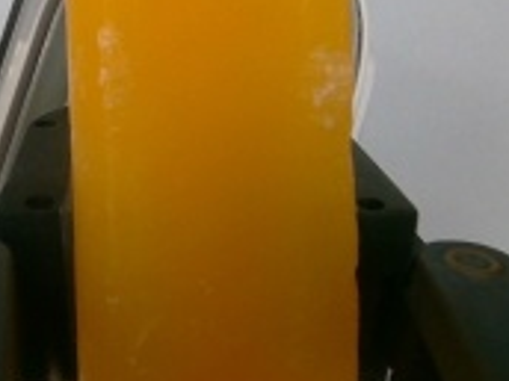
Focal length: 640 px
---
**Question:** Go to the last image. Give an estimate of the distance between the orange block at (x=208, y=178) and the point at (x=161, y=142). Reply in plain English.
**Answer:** It's about 0.7 cm.

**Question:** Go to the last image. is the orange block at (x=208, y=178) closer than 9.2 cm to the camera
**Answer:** Yes

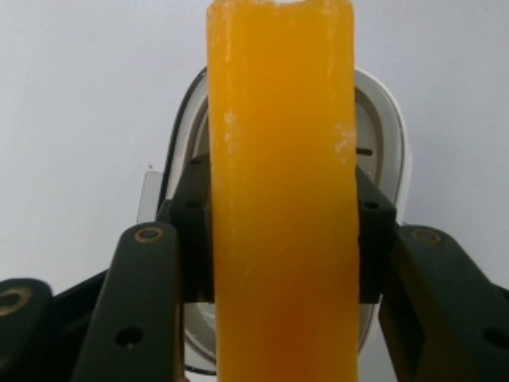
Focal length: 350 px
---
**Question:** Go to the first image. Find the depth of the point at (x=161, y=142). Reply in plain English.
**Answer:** The point at (x=161, y=142) sits about 7.1 cm away.

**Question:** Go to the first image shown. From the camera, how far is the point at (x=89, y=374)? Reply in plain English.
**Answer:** I'd say 7.5 cm.

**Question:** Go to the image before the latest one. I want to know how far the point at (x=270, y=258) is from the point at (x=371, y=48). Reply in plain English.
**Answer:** Around 14.8 cm.

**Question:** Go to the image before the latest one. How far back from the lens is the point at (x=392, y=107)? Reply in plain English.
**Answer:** Roughly 21.0 cm from the viewpoint.

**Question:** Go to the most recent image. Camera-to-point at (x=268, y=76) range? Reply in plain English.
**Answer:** About 7.2 cm from the camera.

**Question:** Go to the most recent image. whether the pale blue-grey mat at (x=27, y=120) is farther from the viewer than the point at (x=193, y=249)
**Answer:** Yes

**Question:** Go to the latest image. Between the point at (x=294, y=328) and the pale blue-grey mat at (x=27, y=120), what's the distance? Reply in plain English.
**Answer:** Approximately 19.5 cm.

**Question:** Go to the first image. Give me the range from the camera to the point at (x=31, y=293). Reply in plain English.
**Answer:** That's 8.0 cm.

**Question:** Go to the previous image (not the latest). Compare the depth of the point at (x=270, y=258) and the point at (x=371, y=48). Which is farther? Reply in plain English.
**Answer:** I'd go with the point at (x=371, y=48).

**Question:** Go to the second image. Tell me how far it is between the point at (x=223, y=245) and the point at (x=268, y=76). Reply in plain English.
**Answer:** roughly 3.7 cm

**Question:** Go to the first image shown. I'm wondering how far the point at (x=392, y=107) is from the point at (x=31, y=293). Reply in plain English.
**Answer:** The distance is about 15.3 cm.

